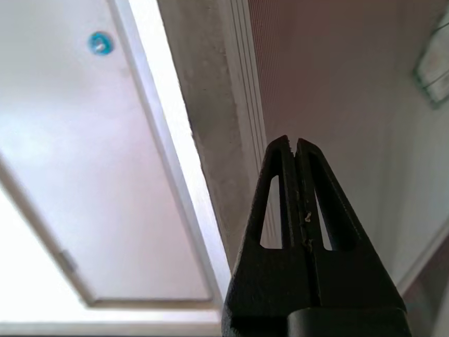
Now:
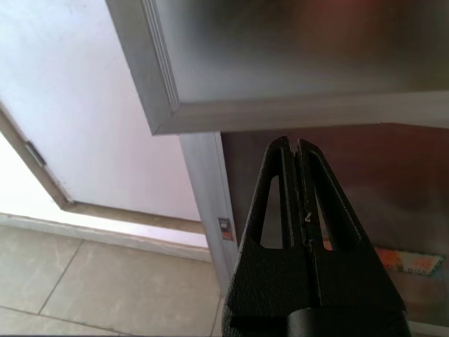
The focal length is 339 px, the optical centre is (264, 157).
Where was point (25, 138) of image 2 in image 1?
[61, 249]
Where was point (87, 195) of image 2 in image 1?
[111, 290]
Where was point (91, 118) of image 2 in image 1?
[117, 225]
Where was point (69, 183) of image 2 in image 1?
[94, 281]
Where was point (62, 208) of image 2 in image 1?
[86, 307]
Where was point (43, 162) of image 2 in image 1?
[74, 268]
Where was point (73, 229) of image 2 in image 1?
[97, 326]
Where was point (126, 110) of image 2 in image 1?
[145, 215]
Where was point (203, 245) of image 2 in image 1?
[215, 321]
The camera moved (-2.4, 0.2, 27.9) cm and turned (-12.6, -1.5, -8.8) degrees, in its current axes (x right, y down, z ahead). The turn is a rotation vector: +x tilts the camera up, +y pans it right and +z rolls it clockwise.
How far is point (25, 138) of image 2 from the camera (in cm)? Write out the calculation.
Same point in image 1: (61, 249)
Lens distortion: small
Without the rotation = (61, 249) rotated by (12.6, 1.5, 8.8) degrees = (72, 142)
Shift in x = 72 - 25 = 47 px
Pixels from centre = 72 - 264 = -192 px
Depth = (focal length * move right - pixels from centre * move ahead) / shift = (339 * (-2.4) - (-192) * 27.9) / 47 = (-813.6 - (-5356.8)) / 47 = 4543.2 / 47 = 96.7 cm
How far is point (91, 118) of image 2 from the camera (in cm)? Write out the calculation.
Same point in image 1: (117, 225)
Lens distortion: small
Without the rotation = (117, 225) rotated by (12.6, 1.5, 8.8) degrees = (126, 128)
Shift in x = 126 - 91 = 35 px
Pixels from centre = 126 - 264 = -138 px
Depth = (focal length * move right - pixels from centre * move ahead) / shift = (339 * (-2.4) - (-138) * 27.9) / 35 = (-813.6 - (-3850.2)) / 35 = 3036.6 / 35 = 86.8 cm
